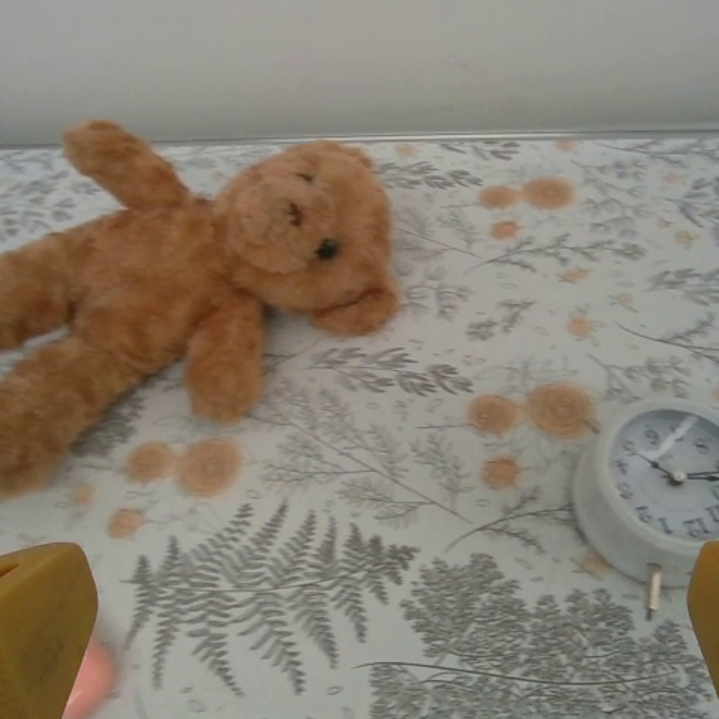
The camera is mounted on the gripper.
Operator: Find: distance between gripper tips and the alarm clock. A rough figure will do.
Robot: 232 millimeters
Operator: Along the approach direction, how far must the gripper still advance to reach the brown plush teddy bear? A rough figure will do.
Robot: 277 millimeters
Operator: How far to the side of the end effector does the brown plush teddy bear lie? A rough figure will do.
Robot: Left: 144 millimeters
